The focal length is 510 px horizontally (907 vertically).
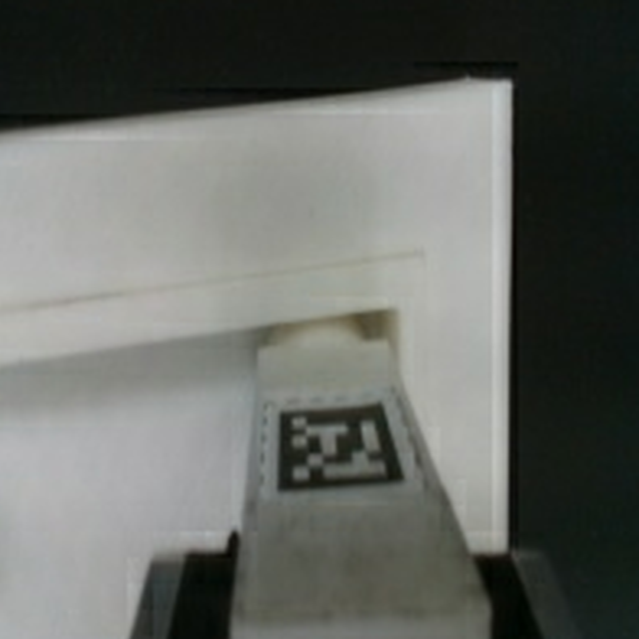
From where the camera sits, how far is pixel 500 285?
0.406ft

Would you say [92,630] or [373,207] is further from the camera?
[92,630]

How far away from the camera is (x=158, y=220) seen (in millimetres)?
116

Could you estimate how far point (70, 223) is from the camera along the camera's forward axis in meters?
0.115

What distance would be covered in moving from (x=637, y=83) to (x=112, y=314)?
146 mm

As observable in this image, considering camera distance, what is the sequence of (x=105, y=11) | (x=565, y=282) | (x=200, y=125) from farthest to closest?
(x=565, y=282)
(x=105, y=11)
(x=200, y=125)

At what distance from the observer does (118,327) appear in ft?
0.388

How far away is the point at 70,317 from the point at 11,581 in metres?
0.067

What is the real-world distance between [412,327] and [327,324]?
0.068 ft

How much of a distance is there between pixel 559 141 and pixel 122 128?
0.117 m

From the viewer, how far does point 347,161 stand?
0.117 metres

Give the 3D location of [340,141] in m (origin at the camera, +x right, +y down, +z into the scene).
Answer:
(0.005, -0.023, 0.117)

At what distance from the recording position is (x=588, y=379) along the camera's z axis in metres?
0.160

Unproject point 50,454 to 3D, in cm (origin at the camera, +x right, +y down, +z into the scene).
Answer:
(-7.8, 2.2, 14.9)

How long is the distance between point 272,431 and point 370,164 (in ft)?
0.154

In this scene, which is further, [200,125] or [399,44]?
[399,44]

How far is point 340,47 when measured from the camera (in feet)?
0.459

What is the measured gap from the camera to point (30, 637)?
0.513 ft

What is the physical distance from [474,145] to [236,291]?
0.058m

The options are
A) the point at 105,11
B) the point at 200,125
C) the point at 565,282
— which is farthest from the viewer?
the point at 565,282

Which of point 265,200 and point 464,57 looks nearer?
point 265,200

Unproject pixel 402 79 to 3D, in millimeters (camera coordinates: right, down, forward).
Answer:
(23, -37, 142)

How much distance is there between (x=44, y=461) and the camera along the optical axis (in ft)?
0.488
